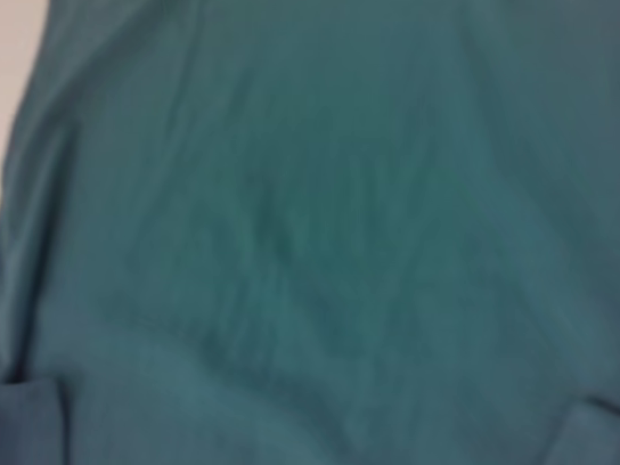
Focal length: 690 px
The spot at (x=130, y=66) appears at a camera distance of 19 inches.
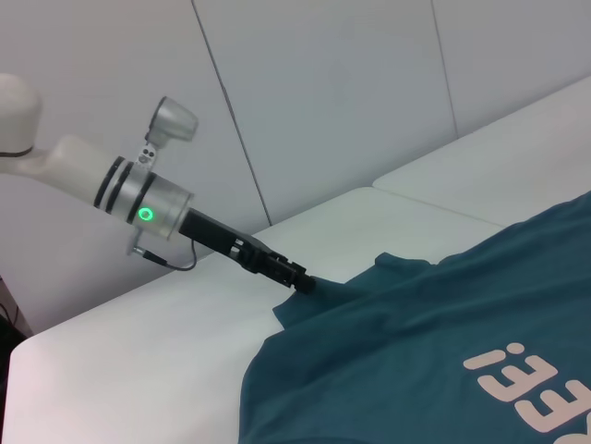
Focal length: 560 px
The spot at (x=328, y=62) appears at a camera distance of 35 inches.
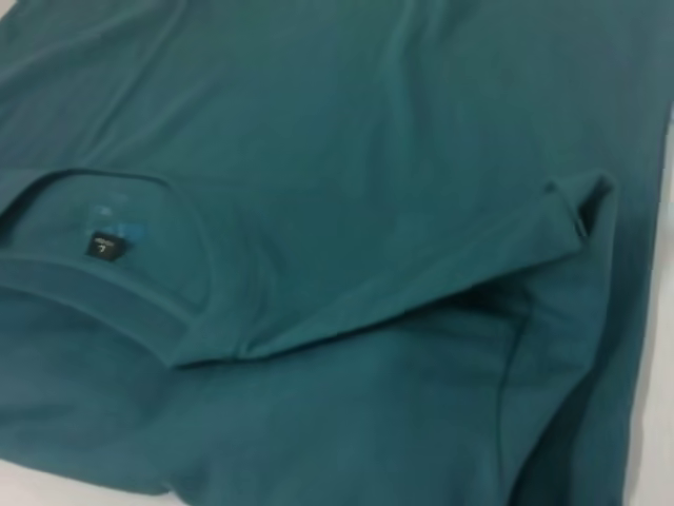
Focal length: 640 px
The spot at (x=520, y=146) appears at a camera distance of 13 inches.
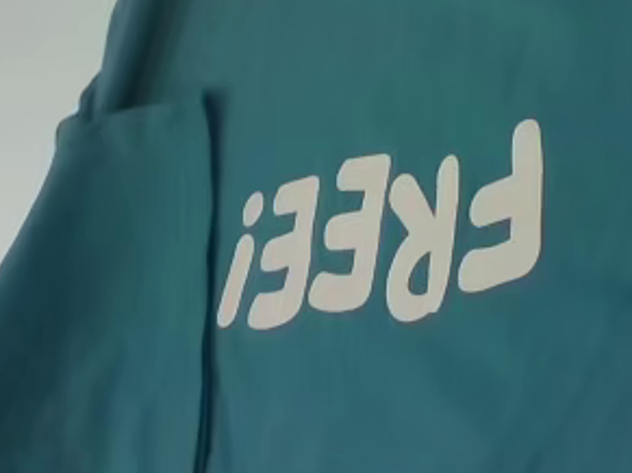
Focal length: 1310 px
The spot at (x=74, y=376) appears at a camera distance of 20 inches.
